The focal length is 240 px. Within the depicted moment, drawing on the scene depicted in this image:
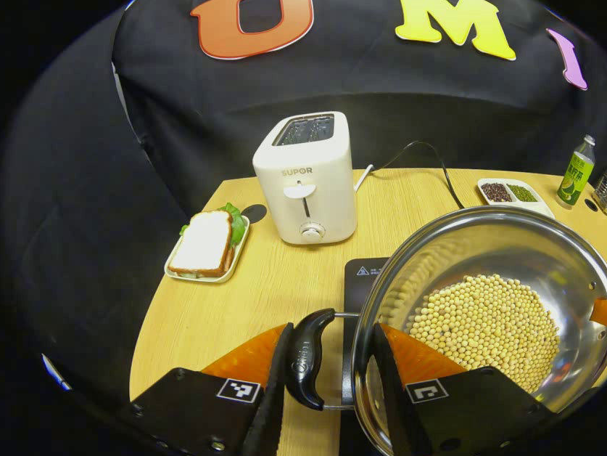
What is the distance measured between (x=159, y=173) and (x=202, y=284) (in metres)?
0.47

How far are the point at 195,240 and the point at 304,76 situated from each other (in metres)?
0.42

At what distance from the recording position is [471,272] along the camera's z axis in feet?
0.58

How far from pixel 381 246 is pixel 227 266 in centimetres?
22.4

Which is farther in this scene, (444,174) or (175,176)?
(175,176)

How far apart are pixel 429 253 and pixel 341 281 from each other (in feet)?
0.49

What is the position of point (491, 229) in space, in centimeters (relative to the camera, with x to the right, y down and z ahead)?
(16.2, 0.2, 15.4)

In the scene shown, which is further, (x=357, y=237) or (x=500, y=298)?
(x=357, y=237)

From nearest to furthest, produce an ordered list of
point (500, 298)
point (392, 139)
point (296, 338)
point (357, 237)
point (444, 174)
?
point (296, 338) < point (500, 298) < point (357, 237) < point (444, 174) < point (392, 139)

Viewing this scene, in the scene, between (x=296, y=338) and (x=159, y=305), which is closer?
(x=296, y=338)

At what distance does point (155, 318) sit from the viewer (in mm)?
285

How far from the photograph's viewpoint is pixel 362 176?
0.45 m

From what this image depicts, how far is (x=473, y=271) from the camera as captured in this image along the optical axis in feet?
0.58

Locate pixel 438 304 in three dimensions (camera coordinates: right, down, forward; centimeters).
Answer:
(11.8, 7.9, 17.2)

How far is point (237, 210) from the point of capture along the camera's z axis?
0.39 meters

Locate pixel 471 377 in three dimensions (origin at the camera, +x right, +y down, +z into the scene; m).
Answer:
(0.062, 0.067, 0.054)

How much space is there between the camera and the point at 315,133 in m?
0.29

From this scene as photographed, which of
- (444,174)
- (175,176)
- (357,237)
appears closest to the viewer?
(357,237)

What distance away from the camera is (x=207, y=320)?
274mm

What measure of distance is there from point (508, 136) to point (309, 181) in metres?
0.60

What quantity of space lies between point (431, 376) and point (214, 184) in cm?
67.3

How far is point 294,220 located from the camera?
0.31 m

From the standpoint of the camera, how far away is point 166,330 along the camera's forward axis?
26.7 cm
